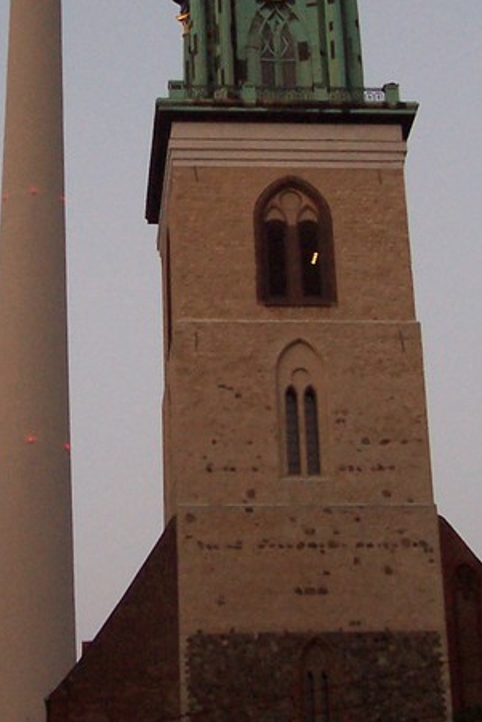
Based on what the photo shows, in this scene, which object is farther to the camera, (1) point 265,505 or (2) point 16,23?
(2) point 16,23

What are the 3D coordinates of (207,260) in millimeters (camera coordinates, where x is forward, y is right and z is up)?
(50236, -948, 2855)

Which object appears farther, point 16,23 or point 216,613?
point 16,23

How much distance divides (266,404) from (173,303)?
4.60 metres

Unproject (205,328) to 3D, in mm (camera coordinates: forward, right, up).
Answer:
(49392, -978, 890)

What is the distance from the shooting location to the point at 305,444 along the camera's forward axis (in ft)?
160

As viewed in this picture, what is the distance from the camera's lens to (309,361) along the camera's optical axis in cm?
4959

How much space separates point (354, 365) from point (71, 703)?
1216 centimetres

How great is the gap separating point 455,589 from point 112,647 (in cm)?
931

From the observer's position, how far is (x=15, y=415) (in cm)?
5990

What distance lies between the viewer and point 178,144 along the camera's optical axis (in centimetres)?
5137

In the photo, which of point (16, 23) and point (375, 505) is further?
point (16, 23)

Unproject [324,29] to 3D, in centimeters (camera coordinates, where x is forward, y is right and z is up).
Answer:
(5454, 259, 1023)

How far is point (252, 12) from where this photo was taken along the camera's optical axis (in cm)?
5518

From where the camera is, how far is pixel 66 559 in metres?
58.9

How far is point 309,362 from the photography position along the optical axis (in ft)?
163

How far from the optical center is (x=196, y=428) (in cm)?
4830

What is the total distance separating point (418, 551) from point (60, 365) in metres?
18.1

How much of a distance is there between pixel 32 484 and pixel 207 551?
43.8 ft

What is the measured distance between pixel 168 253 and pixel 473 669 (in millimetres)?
15377

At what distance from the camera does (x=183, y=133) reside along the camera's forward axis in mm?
51541
